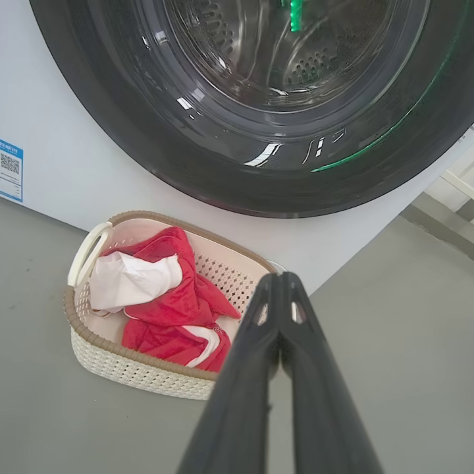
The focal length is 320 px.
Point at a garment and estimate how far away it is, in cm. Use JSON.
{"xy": [192, 305], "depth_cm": 48.1}
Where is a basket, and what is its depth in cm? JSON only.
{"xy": [228, 264], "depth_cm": 57.9}
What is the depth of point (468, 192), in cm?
156.2
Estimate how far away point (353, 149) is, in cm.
40.1
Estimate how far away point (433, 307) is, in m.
1.133
